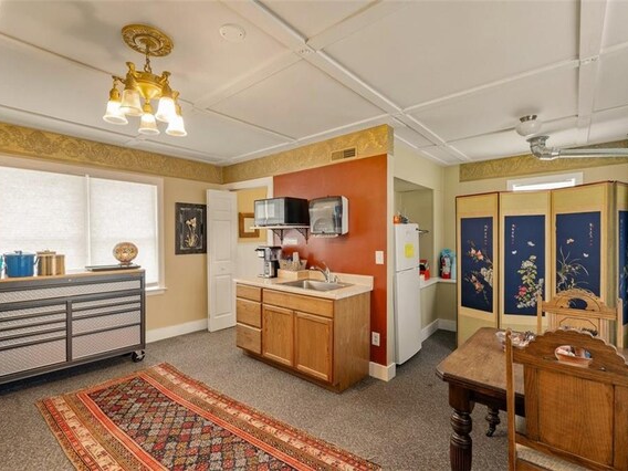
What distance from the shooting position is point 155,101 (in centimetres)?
281

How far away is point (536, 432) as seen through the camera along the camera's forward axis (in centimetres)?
136

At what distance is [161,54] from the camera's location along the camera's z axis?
1.96 m

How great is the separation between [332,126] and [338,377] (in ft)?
8.14

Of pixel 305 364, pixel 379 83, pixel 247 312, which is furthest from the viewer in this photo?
pixel 247 312

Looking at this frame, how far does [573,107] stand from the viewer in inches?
110

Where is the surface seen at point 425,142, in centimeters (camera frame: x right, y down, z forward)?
(131, -111, 381)

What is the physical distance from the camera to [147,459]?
6.80ft

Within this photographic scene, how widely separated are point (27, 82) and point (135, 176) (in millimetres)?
1958

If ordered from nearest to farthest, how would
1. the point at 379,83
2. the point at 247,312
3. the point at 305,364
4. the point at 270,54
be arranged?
the point at 270,54, the point at 379,83, the point at 305,364, the point at 247,312

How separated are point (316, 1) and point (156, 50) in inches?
40.7

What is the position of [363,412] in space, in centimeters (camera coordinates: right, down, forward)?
(41, 149, 269)

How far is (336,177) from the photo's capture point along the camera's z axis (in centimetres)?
375

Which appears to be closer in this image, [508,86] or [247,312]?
[508,86]

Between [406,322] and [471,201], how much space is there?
5.34 feet

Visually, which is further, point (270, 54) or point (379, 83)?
point (379, 83)

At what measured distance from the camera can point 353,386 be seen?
317cm

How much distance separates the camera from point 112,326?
3.55m

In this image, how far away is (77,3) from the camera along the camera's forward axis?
1539mm

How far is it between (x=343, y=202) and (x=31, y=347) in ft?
11.2

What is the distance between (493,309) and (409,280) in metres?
0.95

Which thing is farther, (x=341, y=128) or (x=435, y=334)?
(x=435, y=334)

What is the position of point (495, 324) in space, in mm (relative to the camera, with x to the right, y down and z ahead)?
(2031, 995, 3615)
